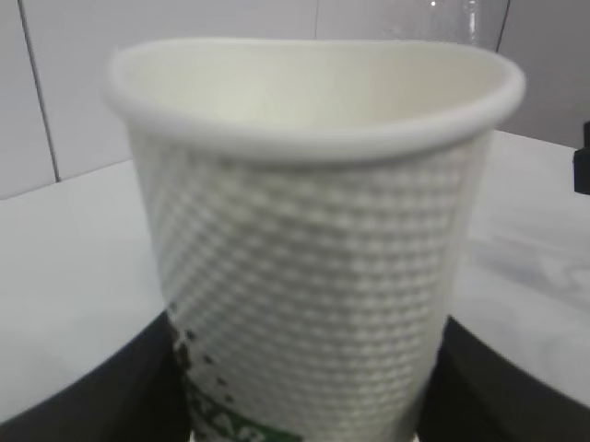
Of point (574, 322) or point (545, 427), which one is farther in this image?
point (574, 322)

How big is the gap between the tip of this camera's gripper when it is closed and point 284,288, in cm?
6.1

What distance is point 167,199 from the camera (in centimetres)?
6.5

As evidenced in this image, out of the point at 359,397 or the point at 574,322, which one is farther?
the point at 574,322

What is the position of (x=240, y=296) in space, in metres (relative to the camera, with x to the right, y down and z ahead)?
(-0.008, 0.013, 0.066)

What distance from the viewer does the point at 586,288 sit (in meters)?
0.32

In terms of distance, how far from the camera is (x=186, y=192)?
6.1 centimetres

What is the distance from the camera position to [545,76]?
1.36 metres

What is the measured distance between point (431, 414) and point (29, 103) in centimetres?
38.7

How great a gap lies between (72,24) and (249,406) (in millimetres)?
387

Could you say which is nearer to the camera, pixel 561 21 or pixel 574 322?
pixel 574 322

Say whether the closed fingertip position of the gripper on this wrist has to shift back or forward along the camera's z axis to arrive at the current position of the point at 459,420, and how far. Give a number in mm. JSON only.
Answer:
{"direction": "back", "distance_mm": 40}

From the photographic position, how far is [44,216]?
35.8cm

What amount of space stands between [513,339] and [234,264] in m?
0.26

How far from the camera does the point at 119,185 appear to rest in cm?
41.3

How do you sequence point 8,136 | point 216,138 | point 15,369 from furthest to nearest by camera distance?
point 8,136 > point 15,369 > point 216,138

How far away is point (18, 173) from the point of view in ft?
1.25

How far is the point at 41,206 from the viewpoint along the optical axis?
1.219 ft

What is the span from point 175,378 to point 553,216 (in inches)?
16.11

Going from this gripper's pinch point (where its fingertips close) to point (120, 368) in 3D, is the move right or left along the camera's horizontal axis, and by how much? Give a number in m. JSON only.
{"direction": "left", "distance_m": 0.034}

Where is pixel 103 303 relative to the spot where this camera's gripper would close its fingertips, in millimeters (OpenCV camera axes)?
(-118, 27, 156)

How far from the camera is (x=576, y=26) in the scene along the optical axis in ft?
4.13

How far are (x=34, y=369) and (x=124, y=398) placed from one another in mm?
196

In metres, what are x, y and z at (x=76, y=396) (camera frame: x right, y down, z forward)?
(-0.035, 0.030, 0.073)

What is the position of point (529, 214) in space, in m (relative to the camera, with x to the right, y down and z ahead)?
(0.212, 0.007, 0.413)

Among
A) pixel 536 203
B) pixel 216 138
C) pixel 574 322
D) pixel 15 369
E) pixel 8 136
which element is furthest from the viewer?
pixel 536 203

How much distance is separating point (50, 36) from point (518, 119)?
1.42 metres
